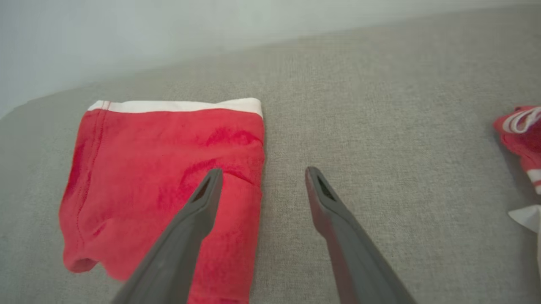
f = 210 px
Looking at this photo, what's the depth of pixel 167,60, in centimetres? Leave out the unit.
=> 48.6
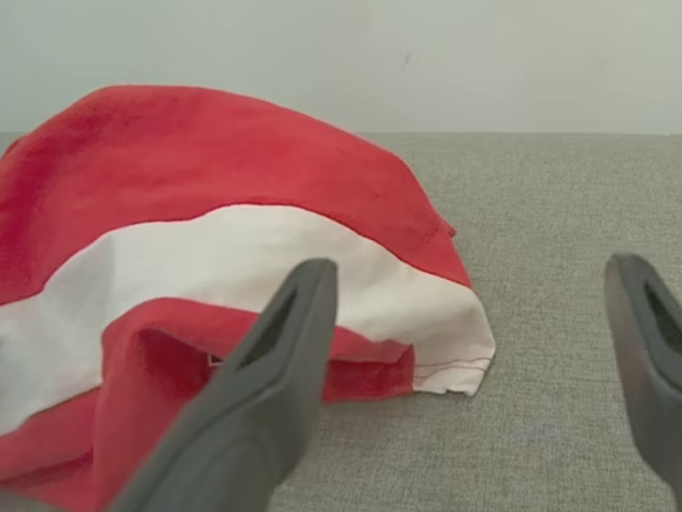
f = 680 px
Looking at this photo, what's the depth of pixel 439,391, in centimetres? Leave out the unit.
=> 25.0
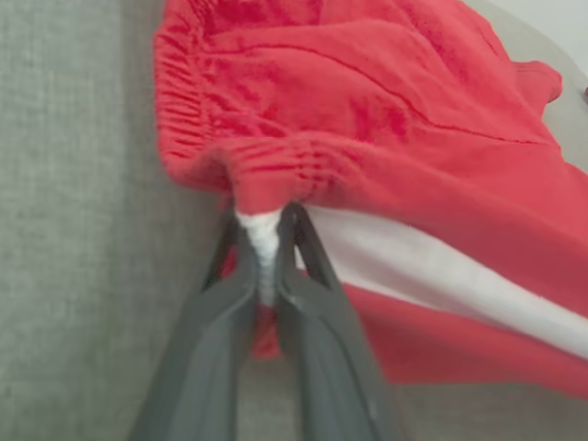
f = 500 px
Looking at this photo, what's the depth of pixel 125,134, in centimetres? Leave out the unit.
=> 13.7
